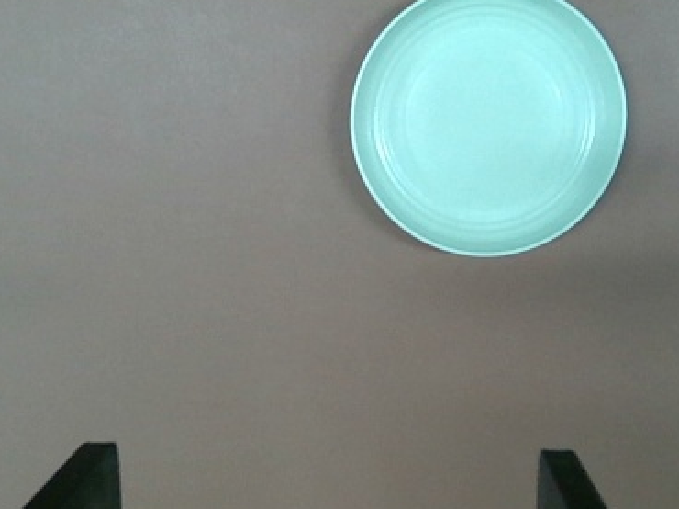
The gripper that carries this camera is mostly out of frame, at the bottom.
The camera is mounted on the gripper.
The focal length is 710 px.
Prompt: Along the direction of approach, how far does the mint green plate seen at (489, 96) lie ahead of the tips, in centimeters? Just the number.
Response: 38.1

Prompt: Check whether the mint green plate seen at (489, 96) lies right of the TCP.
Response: Yes.

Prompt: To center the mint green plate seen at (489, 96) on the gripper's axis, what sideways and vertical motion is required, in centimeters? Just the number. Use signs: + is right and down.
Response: (9.5, -11.8)

